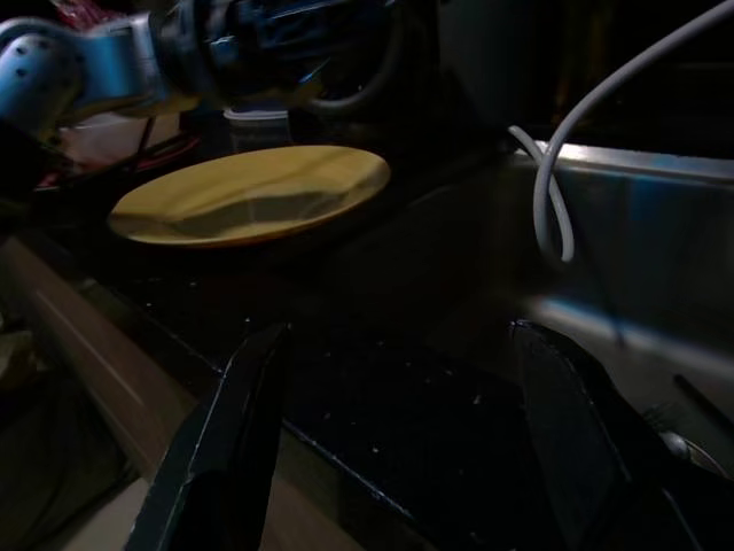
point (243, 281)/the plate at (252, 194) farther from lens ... plate at (252, 194)
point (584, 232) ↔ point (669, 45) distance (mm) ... 179
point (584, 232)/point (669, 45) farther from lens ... point (584, 232)
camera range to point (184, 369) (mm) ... 219
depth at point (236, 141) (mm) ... 653
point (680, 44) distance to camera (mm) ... 354
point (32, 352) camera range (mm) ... 971
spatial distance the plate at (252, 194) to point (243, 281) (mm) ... 168
